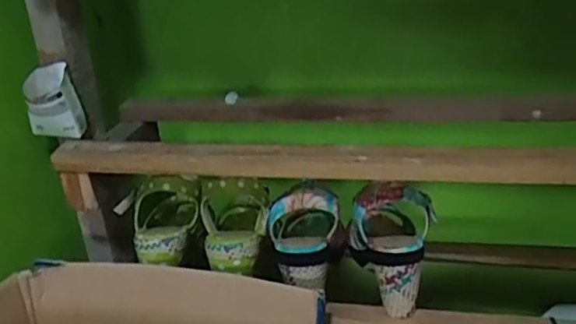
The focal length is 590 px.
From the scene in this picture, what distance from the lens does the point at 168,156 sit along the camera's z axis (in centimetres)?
61.2

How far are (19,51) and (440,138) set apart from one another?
51.4 centimetres

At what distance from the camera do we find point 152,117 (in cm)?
81.4

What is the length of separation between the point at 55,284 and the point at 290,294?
0.275 meters

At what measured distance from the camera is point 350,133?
30.37 inches

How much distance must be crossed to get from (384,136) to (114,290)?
0.381 m

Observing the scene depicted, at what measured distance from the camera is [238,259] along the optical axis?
64.9cm

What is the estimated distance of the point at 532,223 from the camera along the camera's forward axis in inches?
35.02

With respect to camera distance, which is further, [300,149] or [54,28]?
[54,28]

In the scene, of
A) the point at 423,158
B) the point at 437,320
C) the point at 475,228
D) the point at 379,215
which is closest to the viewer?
the point at 423,158

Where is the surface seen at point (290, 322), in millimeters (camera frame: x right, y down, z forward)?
(3, 168, 612)

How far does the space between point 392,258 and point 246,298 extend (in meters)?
0.159

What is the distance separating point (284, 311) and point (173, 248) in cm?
15.2

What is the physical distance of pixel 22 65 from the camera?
66.5 centimetres

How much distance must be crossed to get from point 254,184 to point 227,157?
0.079 m

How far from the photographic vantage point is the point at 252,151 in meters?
0.604

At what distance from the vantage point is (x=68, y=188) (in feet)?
2.155

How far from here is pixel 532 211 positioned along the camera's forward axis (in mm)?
855

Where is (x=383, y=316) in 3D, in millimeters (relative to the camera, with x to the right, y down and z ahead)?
(105, 170, 648)

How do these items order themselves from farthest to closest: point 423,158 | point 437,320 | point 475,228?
point 475,228 → point 437,320 → point 423,158

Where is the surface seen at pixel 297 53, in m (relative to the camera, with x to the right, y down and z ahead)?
(0.017, -0.190, 1.026)

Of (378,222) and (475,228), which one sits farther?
(475,228)

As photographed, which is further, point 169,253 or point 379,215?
point 379,215
